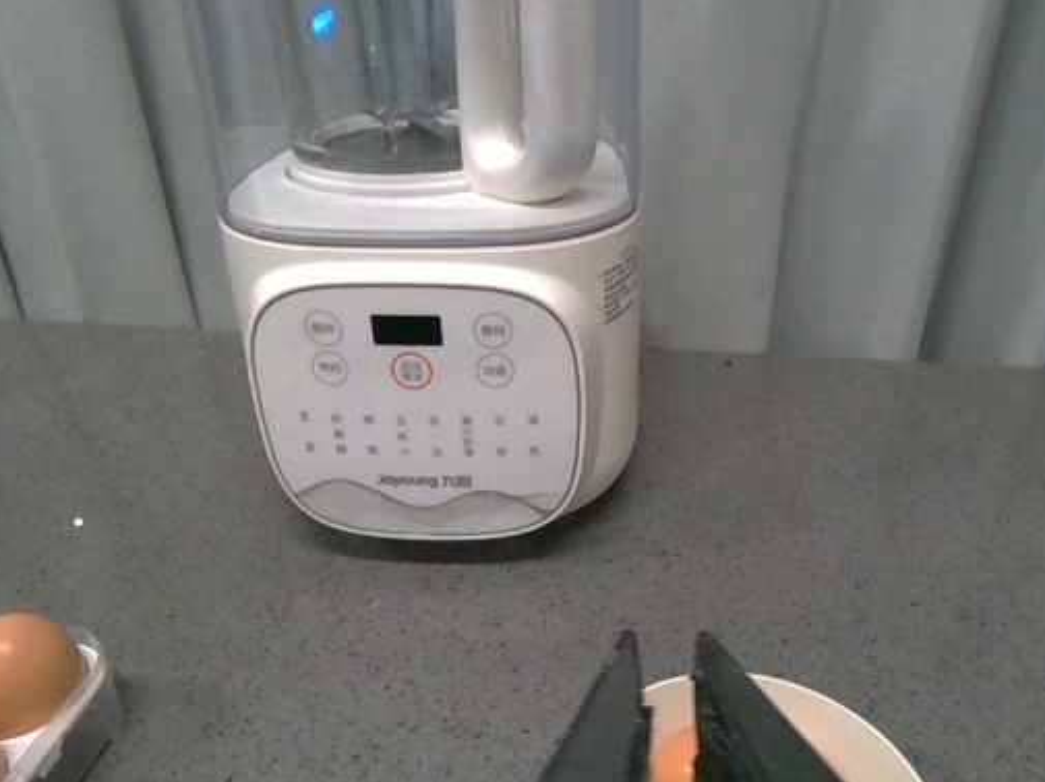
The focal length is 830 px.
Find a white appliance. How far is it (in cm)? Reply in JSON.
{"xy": [429, 207], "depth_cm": 35.1}
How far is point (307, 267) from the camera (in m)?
0.343
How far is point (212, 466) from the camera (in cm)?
50.7
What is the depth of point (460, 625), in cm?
38.6
